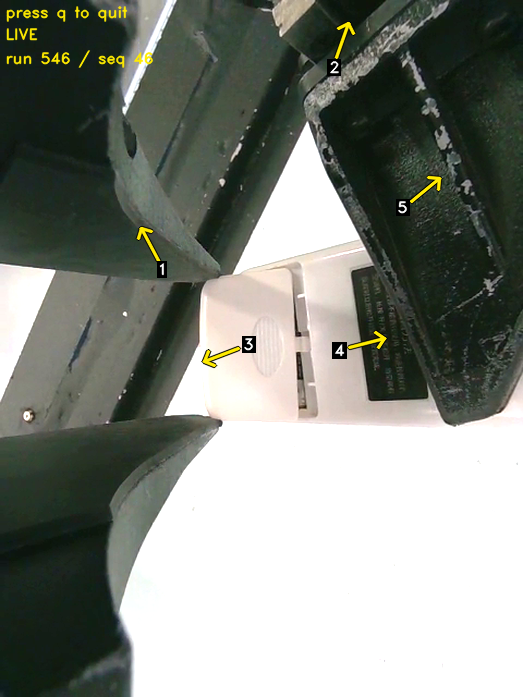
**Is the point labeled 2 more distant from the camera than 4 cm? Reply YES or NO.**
YES

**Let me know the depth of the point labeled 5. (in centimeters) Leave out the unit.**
9.3

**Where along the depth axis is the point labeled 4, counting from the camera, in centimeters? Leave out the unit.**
11.7

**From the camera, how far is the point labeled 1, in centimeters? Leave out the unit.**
8.2

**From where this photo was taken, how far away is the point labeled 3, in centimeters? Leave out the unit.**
15.0

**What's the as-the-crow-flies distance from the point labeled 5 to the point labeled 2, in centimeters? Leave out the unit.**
3.8

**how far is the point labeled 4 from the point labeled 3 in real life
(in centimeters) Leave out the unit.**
6.3

